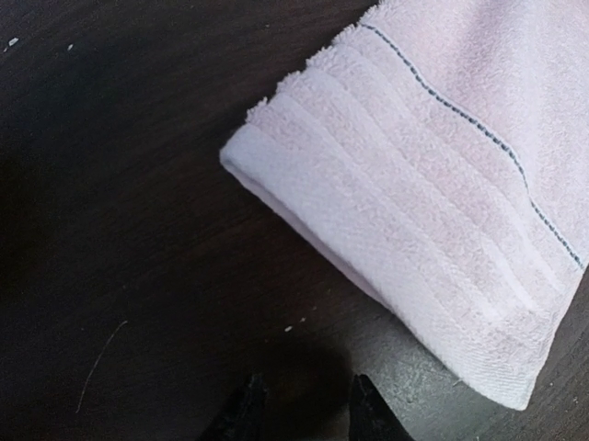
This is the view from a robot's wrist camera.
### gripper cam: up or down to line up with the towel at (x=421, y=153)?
Up

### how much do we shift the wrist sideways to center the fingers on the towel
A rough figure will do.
Right by 40 millimetres

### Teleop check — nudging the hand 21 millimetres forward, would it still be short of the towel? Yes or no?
Yes

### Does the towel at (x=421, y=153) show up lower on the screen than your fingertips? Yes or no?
No

